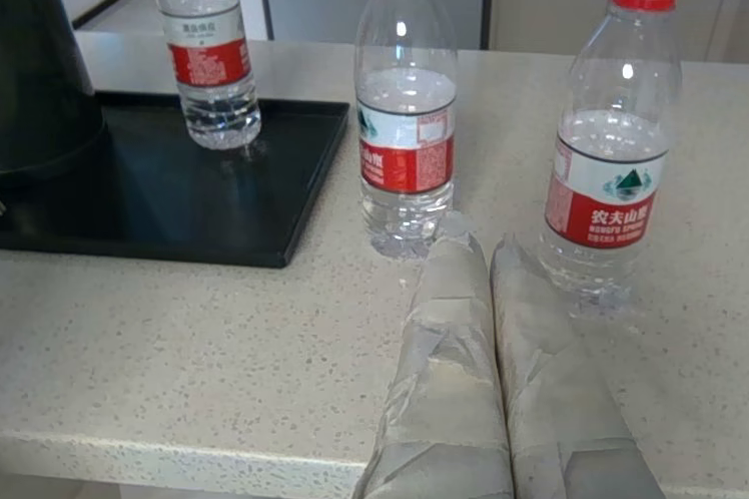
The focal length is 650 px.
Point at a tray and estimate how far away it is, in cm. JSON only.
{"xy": [172, 200], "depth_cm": 50.3}
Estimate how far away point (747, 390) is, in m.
0.372
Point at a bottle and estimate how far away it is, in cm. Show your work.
Position in the image: (404, 65)
Edge pixels: (356, 99), (454, 99)
Size in pixels = 454 - 356 = 98 px
Physical size ≈ 5.8 cm
Distance = focal length * physical size / size in pixels = 650 * 5.8 / 98 = 38.5 cm
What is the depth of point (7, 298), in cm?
41.8
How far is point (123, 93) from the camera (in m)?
0.625
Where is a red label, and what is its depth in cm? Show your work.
Position in the image: (208, 65)
Edge pixels: (174, 66), (248, 60)
Size in pixels = sqrt((248 - 174)^2 + (66 - 60)^2) = 74 px
Physical size ≈ 5.8 cm
Distance = focal length * physical size / size in pixels = 650 * 5.8 / 74 = 50.9 cm
